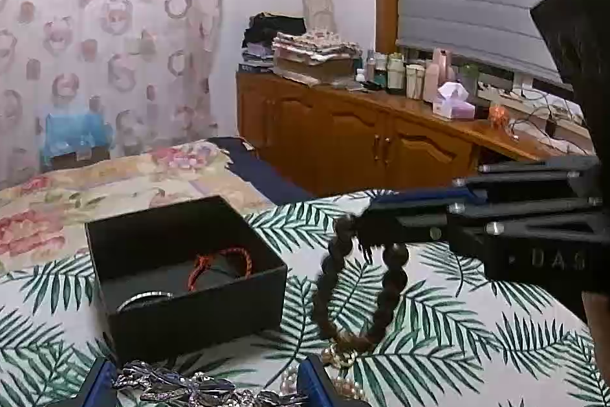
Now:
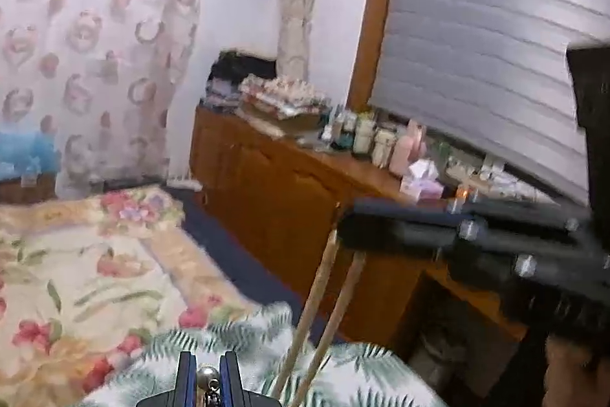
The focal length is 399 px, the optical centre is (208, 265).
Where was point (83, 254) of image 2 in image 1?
[136, 197]
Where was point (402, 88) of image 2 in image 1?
[424, 24]
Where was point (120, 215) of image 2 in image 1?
[170, 165]
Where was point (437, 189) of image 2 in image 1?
[469, 107]
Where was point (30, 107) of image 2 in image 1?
[76, 90]
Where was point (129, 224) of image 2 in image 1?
[178, 170]
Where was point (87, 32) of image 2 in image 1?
[119, 15]
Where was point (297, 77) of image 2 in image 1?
[325, 29]
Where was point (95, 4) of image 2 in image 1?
out of view
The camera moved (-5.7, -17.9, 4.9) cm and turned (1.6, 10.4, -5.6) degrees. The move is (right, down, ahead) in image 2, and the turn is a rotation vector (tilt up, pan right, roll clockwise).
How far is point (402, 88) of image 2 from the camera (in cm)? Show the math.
Match in image 1: (424, 24)
Lens distortion: too large to triangulate
Estimated depth ~ 158.1 cm
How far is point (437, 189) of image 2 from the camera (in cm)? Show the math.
Match in image 1: (469, 107)
Lens distortion: too large to triangulate
Estimated depth ~ 126.3 cm
